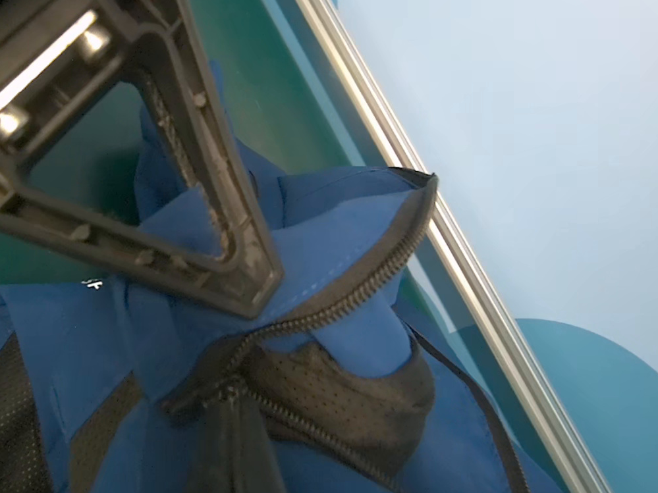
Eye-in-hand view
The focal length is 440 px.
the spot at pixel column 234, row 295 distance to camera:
111 millimeters
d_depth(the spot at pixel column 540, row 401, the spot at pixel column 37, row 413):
410 millimeters
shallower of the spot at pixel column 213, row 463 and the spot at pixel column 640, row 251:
the spot at pixel column 213, row 463
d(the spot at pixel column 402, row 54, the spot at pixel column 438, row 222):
198 millimeters
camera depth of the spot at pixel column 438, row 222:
579 millimeters
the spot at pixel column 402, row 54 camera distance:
567 millimeters
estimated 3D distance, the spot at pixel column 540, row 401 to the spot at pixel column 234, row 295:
564 millimeters
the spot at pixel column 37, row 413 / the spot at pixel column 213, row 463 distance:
169 millimeters
